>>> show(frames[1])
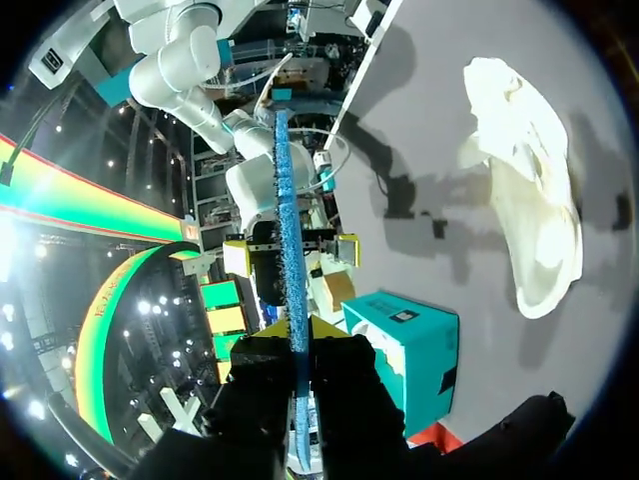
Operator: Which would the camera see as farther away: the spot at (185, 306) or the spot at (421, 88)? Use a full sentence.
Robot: Comparing the spot at (421, 88) and the spot at (185, 306), the more distant object is the spot at (185, 306).
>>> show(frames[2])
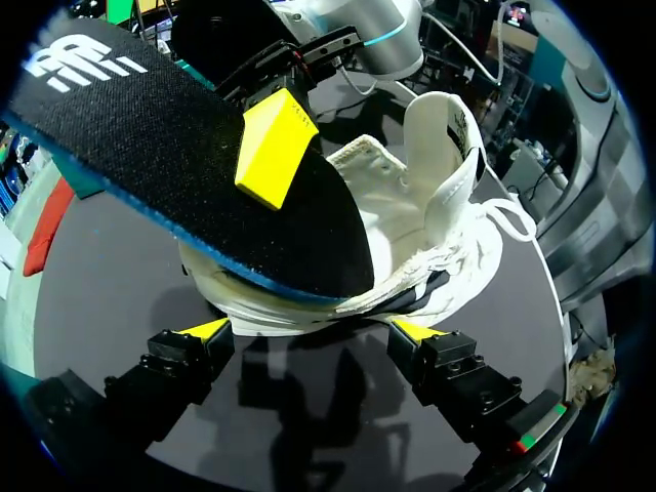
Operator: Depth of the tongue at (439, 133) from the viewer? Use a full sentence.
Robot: The tongue at (439, 133) has a depth from the camera of 92 millimetres.
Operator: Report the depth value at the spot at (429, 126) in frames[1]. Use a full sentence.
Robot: The distance from the camera to the spot at (429, 126) in frames[1] is 305 millimetres.
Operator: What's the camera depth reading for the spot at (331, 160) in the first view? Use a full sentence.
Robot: The range from the camera to the spot at (331, 160) in the first view is 888 millimetres.
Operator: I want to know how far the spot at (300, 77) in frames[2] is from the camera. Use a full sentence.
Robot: The camera sees the spot at (300, 77) in frames[2] at a depth of 92 millimetres.
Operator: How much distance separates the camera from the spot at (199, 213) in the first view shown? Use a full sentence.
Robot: The camera's distance to the spot at (199, 213) in the first view shown comes out to 2103 millimetres.
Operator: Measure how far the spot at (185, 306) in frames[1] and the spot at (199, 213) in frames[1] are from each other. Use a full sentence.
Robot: The direct distance between the spot at (185, 306) in frames[1] and the spot at (199, 213) in frames[1] works out to 4515 millimetres.
